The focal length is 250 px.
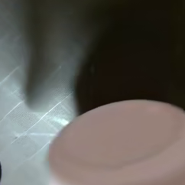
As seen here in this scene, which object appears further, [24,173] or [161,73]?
[24,173]

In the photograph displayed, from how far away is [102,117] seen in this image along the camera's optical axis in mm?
123

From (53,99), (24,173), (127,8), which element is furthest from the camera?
(24,173)

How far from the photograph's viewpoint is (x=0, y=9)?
10.5 centimetres

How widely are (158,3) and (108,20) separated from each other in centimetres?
2.3

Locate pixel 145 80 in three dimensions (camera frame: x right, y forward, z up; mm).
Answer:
(26, 117, 6)

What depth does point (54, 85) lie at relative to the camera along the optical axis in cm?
12.0

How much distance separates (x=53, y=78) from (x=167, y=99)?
5.7 cm

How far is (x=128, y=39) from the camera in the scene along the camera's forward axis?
109mm

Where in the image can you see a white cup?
[134,159]

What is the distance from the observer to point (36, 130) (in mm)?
132

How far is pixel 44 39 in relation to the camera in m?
0.11

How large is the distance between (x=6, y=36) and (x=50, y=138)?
0.06m

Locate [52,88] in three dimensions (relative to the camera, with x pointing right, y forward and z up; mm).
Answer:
(-19, 121, 2)

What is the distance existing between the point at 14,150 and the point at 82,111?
1.72 inches

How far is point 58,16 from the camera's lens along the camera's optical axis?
0.346 ft

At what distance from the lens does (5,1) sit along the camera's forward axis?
0.340 ft
